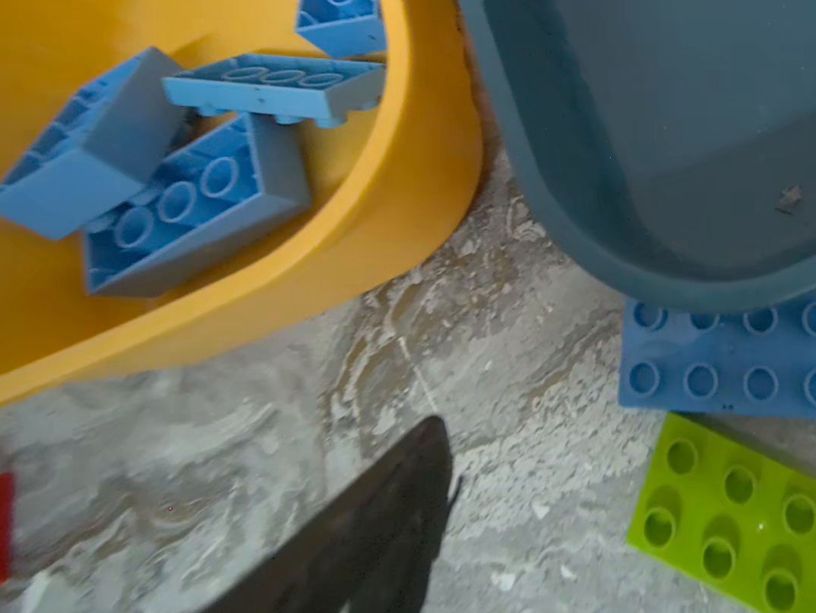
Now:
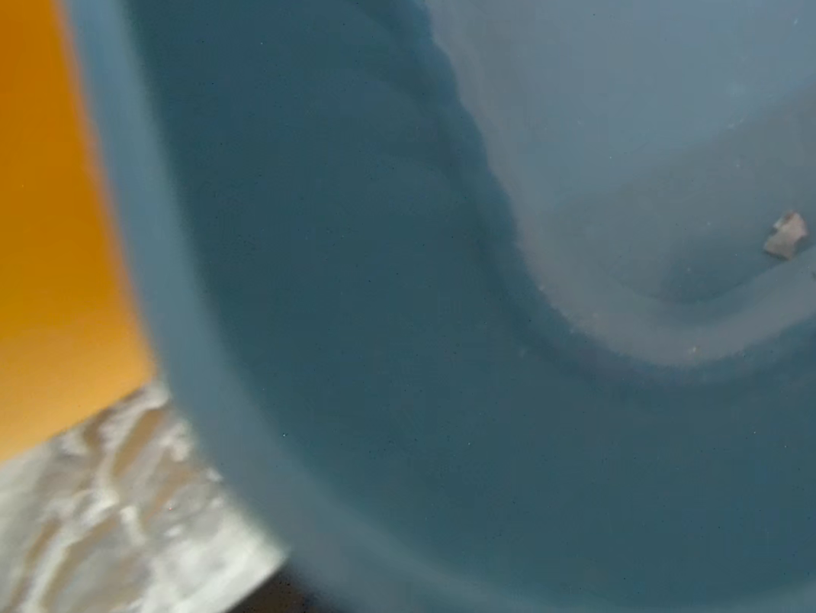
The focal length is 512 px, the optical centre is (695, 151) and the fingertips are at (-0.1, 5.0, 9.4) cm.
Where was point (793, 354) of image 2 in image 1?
[788, 263]
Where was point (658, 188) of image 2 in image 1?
[710, 168]
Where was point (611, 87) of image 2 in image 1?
[682, 105]
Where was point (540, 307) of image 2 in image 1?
[641, 231]
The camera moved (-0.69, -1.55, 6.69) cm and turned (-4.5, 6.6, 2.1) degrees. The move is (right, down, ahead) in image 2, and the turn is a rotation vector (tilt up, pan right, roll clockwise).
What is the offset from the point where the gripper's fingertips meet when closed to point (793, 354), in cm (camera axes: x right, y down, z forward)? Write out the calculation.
Same point in image 1: (788, 263)
Lens distortion: small
Without the rotation = (788, 263) rotated by (4.5, -6.6, -2.1) degrees = (730, 218)
Disparity in y = 218 − 354 = -136 px
Pixels from centre = 218 − 151 = 67 px
Depth = (focal length × move down − pixels from centre × move ahead) ÷ disparity = (512 × (-1.55) − 67 × 6.69) ÷ (-136) = (-793.6 − 448.23) ÷ (-136) = -1241.83 ÷ (-136) = 9.1 cm
Right of the camera ≈ 1.8 cm
Down from the camera ≈ 3.4 cm
Offset = (right, down, depth) − fingertips = (1.8, 3.4, 9.1) − (-0.1, 5.0, 9.4) = (1.9, -1.6, -0.3) cm
Between the fingers? maybe
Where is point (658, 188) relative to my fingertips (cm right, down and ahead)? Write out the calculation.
Same point in image 1: (710, 168)
Lens distortion: small
Without the rotation = (710, 168) rotated by (4.5, -6.6, -2.1) degrees = (651, 128)
Disparity in y = 128 − 188 = -60 px
Pixels from centre = 128 − 151 = -23 px
Depth = (focal length × move down − pixels from centre × move ahead) ÷ disparity = (512 × (-1.55) − (-23) × 6.69) ÷ (-60) = (-793.6 − (-153.87)) ÷ (-60) = -639.73 ÷ (-60) = 10.7 cm
Right of the camera = (x − centre x) × depth ÷ focal length = (658 − 695) × 10.7 ÷ 512 = -0.8 cm
Down from the camera = (y − centre y) × depth ÷ focal length = (188 − 151) × 10.7 ÷ 512 = 0.8 cm
Offset = (right, down, depth) − fingertips = (-0.8, 0.8, 10.7) − (-0.1, 5.0, 9.4) = (-0.7, -4.2, 1.3) cm
Between the fingers? no
